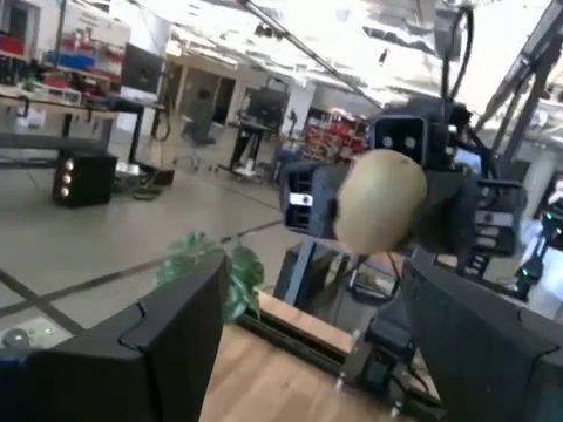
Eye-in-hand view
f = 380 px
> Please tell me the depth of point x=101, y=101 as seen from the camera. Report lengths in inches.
around 139.1in
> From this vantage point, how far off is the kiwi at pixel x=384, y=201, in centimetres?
around 22.1cm
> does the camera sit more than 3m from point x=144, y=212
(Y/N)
Y
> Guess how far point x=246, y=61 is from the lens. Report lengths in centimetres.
around 480.1cm
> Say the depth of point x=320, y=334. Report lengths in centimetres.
around 84.3cm
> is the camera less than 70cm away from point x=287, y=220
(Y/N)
Y
